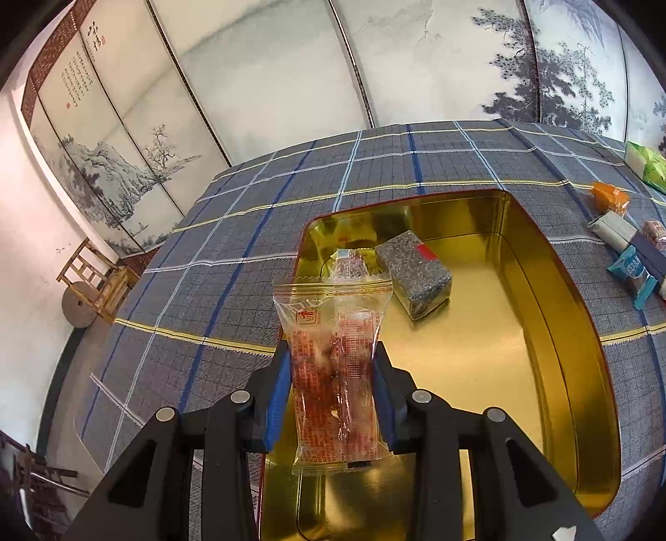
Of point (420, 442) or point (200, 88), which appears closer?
point (420, 442)

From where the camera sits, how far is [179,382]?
196 millimetres

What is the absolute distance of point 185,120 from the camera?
631 millimetres

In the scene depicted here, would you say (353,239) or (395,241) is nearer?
(395,241)

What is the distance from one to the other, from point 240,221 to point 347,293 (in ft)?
0.95

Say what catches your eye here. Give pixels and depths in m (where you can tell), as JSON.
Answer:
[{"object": "gold tin tray", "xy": [562, 333]}, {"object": "small clear packet", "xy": [350, 262]}, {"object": "grey speckled block", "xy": [414, 275], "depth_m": 0.164}]

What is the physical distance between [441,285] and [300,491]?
156 mm

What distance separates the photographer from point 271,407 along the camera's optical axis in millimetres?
74

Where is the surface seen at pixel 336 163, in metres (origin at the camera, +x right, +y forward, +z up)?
(0.009, 0.384, 0.194)

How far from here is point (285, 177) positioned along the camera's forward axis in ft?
1.34

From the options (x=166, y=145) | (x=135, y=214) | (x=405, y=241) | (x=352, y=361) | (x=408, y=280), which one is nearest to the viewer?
(x=352, y=361)

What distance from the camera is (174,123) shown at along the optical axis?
25.34 inches

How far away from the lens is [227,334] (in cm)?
21.6

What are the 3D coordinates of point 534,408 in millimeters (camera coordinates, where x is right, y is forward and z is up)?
(125, 106, -76)

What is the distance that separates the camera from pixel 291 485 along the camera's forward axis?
0.10m

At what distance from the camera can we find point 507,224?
17.1cm

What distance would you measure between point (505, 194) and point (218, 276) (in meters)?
0.30

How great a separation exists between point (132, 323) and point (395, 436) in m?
0.38
